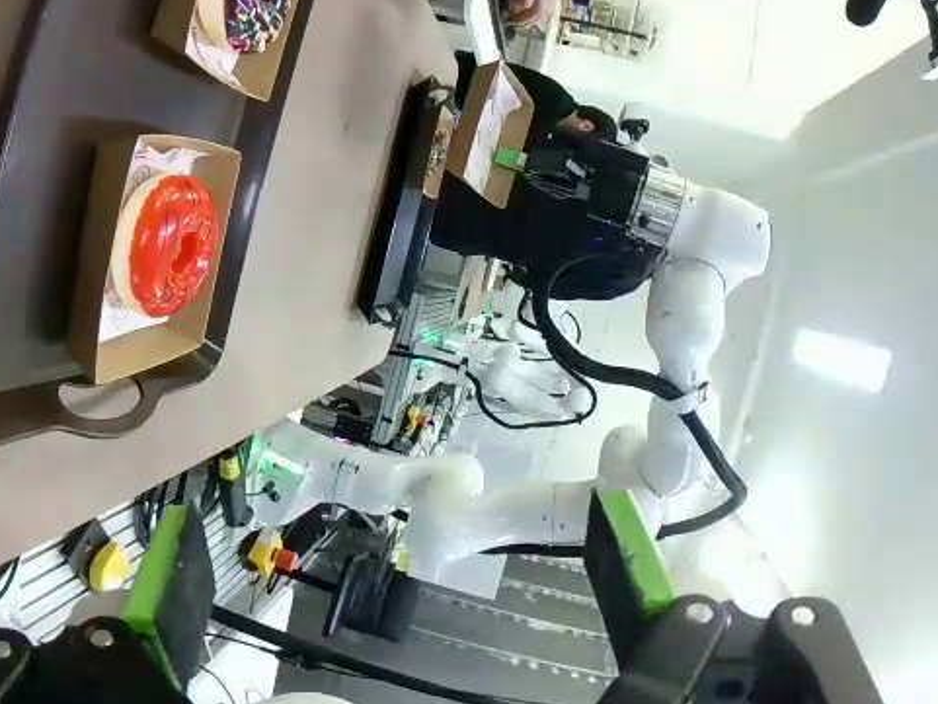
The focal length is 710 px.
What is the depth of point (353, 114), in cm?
80.0
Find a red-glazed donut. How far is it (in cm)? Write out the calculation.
Position in the image: (166, 246)
Edges: (152, 316), (180, 177)
Apparent size = sqrt((180 - 152)**2 + (316 - 177)**2) = 142 px
Actual size ~ 8.8 cm
Distance = focal length * actual size / apparent size = 710 * 8.8 / 142 = 44.0 cm
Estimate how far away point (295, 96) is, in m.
0.631
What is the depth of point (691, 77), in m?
4.640
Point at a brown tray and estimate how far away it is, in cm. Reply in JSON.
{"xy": [92, 77], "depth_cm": 34.9}
